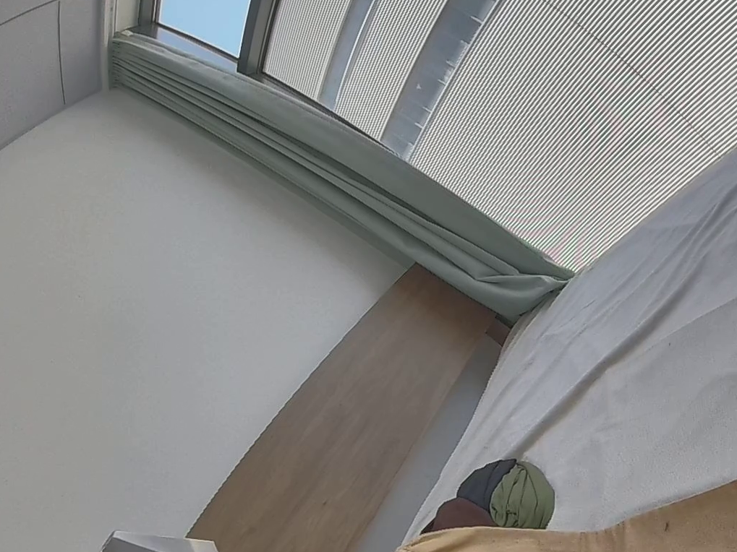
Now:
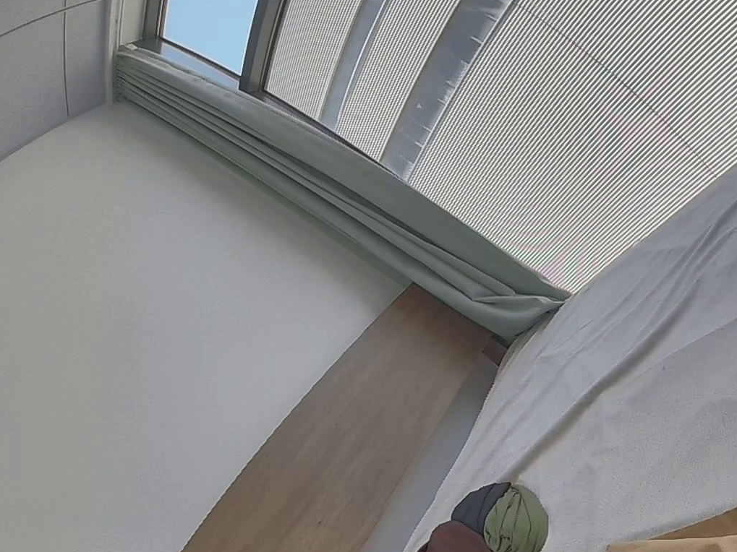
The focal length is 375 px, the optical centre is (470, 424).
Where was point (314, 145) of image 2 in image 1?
[315, 126]
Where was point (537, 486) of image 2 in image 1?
[542, 462]
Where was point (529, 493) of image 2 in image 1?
[535, 469]
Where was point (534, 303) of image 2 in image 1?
[537, 283]
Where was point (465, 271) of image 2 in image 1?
[468, 250]
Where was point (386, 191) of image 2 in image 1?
[389, 171]
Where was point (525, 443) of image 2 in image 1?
[530, 421]
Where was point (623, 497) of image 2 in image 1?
[630, 470]
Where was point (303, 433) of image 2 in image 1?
[307, 414]
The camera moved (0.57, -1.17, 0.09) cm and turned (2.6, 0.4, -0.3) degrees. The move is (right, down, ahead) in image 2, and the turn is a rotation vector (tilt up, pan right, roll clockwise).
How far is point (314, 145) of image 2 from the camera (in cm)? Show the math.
In image 1: (315, 126)
Lens distortion: too large to triangulate
Estimated depth ≈ 110.4 cm
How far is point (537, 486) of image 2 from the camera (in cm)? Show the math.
In image 1: (542, 462)
Lens distortion: small
With the camera's turn undone = (542, 462) rotated by (-2.6, -0.4, 0.3) degrees = (539, 480)
Parallax in y = 480 − 486 = -6 px, too small to triangulate
Estimated depth ≈ 63.1 cm
